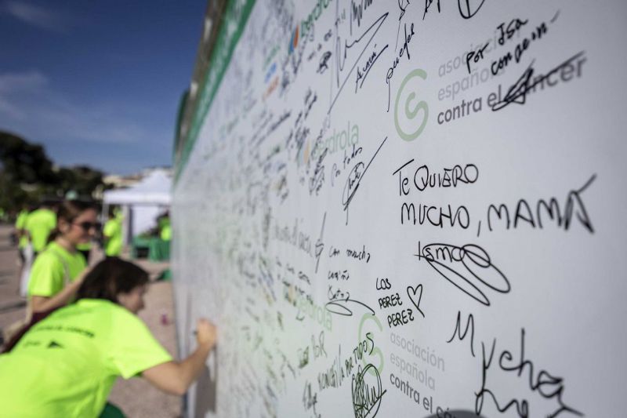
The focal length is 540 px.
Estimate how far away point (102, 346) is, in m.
2.254
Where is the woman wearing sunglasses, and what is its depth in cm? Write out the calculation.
Location: (62, 258)
Edge pixels: (41, 311), (84, 201)
Apparent size = √((84 − 41)² + (311 − 201)²) = 118 px
Physical size ≈ 79.0 cm
Distance = focal length × physical size / apparent size = 540 × 79.0 / 118 = 361.5 cm
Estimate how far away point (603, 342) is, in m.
0.691
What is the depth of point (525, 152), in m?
0.762
